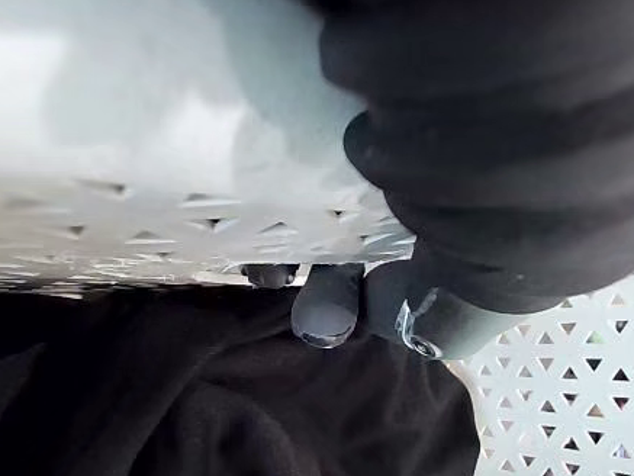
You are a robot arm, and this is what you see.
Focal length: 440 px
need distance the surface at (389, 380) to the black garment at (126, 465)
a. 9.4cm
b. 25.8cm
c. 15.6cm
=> a
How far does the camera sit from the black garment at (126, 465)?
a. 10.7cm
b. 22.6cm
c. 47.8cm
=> a
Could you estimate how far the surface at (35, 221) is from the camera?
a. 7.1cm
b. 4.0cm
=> a
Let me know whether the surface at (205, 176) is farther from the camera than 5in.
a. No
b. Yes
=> a
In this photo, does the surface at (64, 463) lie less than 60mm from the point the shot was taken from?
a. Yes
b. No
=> b
